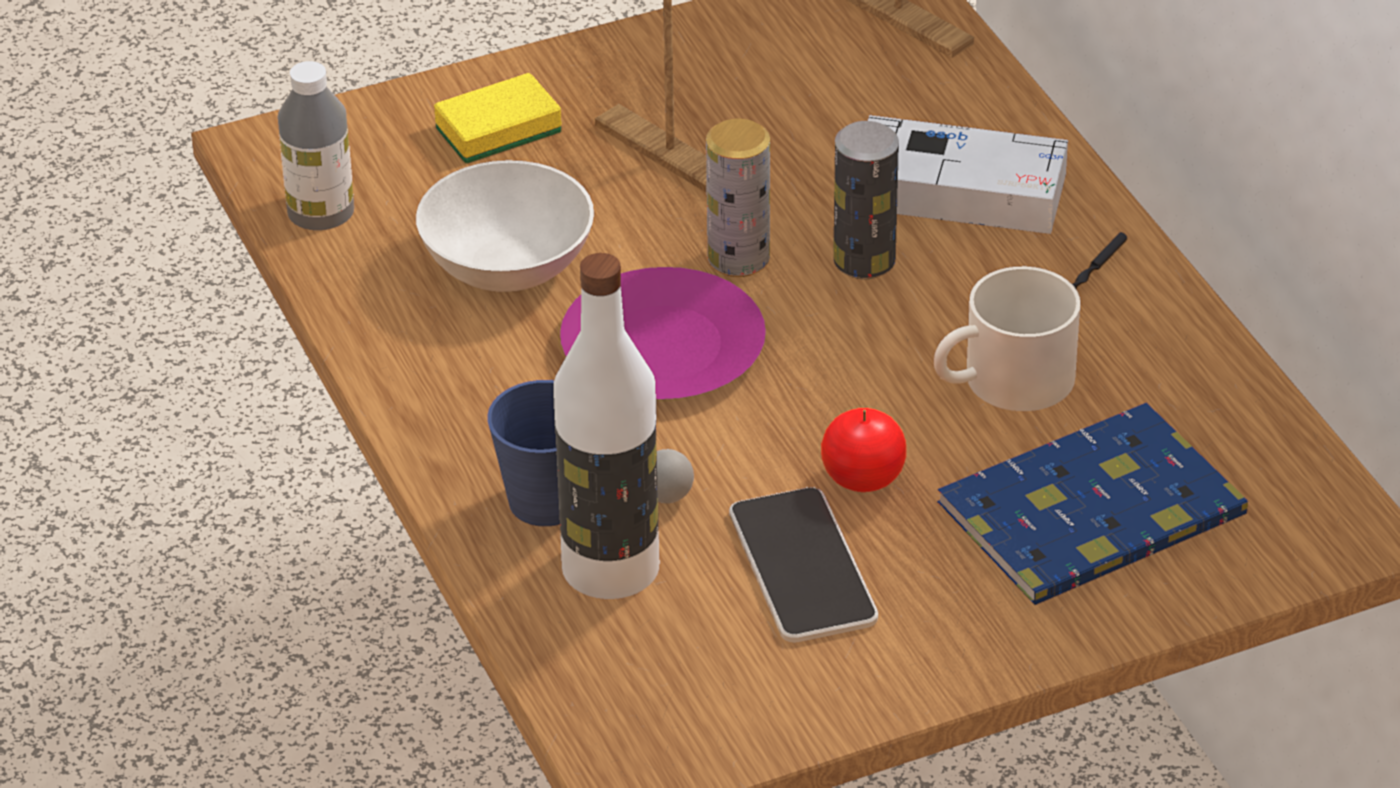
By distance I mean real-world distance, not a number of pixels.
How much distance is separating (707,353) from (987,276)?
9.50 inches

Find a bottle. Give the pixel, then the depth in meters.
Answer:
(315, 152), 3.366 meters

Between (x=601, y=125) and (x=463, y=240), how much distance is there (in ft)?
0.66

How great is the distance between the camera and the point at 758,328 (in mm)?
3291

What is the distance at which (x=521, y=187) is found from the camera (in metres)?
3.41

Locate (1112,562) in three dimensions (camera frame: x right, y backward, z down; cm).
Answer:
(32.0, -308.1, 13.1)

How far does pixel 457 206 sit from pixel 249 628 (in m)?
0.73

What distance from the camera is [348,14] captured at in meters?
4.76

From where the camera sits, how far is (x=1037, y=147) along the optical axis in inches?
135.23

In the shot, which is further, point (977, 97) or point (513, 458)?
point (977, 97)

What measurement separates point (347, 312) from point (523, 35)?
143.8cm

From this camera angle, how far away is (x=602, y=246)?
11.156ft

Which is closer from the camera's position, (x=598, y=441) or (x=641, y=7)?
(x=598, y=441)

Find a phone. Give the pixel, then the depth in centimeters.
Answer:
[803, 564], 308.6 centimeters

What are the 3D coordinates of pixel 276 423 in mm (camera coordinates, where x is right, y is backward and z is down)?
(-448, -4202, 31)

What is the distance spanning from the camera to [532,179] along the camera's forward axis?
3.40 meters

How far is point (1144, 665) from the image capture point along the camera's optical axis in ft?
9.91

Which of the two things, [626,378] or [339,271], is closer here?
[626,378]

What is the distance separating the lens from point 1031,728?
3851mm
